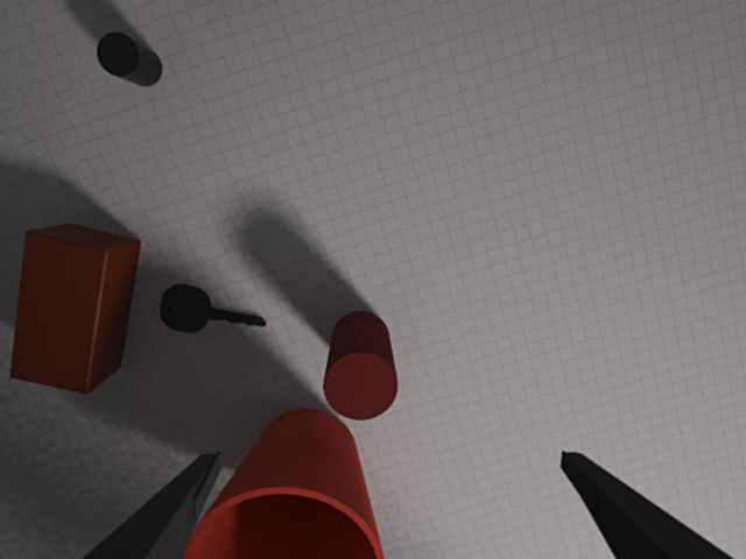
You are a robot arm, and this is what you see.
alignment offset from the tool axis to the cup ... 49 mm to the left; 115 mm down
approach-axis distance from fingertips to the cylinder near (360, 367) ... 79 mm
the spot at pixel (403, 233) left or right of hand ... right
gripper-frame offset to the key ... 100 mm to the left; 6 mm up; 140 mm forward
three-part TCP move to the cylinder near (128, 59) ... 114 mm to the left; 131 mm up; 115 mm forward
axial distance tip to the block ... 106 mm
